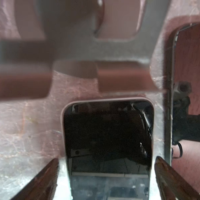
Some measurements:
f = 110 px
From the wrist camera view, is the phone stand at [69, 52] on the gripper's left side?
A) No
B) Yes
B)

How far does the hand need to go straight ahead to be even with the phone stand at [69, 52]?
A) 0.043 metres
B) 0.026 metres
B)

